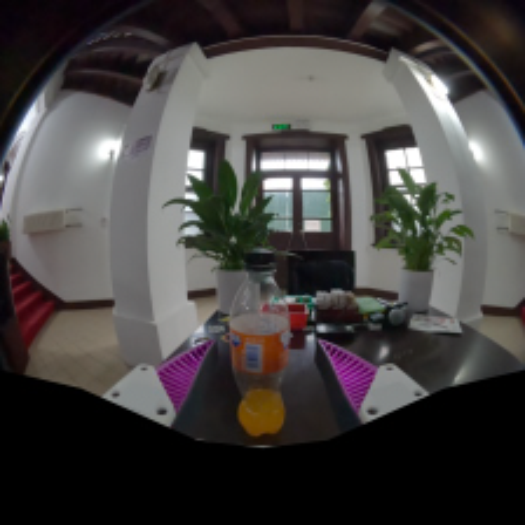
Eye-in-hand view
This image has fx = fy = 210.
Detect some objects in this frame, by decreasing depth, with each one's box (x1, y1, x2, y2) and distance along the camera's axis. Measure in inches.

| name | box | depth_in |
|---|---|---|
| black monitor | [288, 251, 354, 295] | 45.2 |
| green potted plant | [164, 162, 274, 314] | 25.5 |
| green potted plant | [370, 169, 473, 312] | 25.0 |
| red plastic box | [288, 305, 309, 330] | 21.7 |

